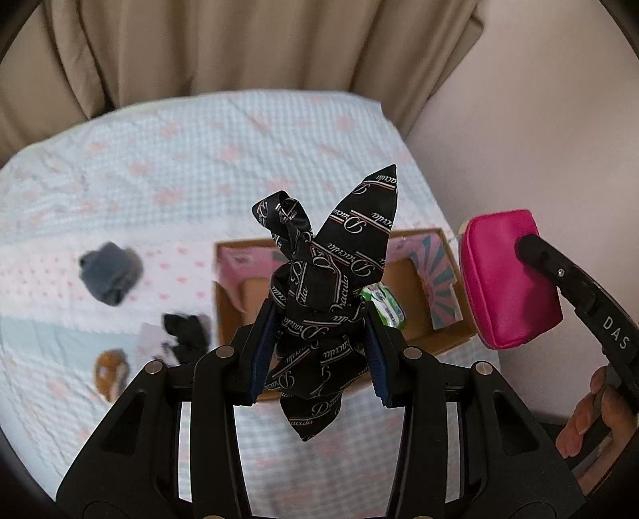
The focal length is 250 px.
> Seen from the camera, which is farther off, point 339,82 or point 284,212? Answer in a sentence.
The farther one is point 339,82.
> How far is point 129,346 located from point 426,372? [millimetres] No need to be exact. Tell me briefly.
About 356 mm, straight-line.
> Which is farther away in this picture, point 346,350 or point 426,372? Tell me briefly.
point 346,350
> Camera distance of point 192,321? [millimetres] No need to be exact. Answer in a sentence.
The depth is 282 mm.
> Is point 480,207 at a shallower depth than point 129,346? (yes/no)
No
> Distance from point 480,207 to point 192,321? [millimetres] No need to be exact. Tell me briefly.
roughly 648 mm
> Measure the straight-line distance from point 346,350 to point 284,212. [millimetres] No need to be exact. Tell me briefly.
Somewhere around 68 mm.
